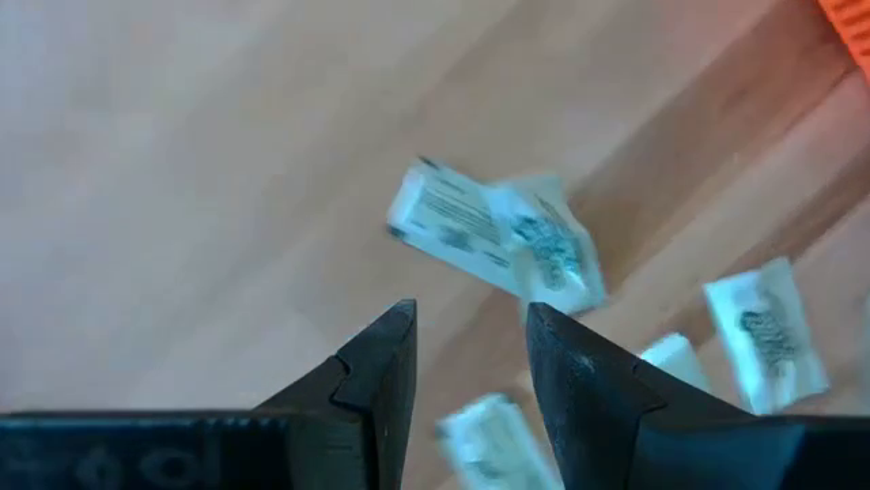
Prompt: Along whichever side is longest, how long is the white packet @ [753, 298] (cm)? Round it. Answer in JSON.
Response: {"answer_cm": 6}

Prompt: Quick one: is the white packet @ [753, 298] under 2.6 cm wide? Answer in JSON.
Response: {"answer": false}

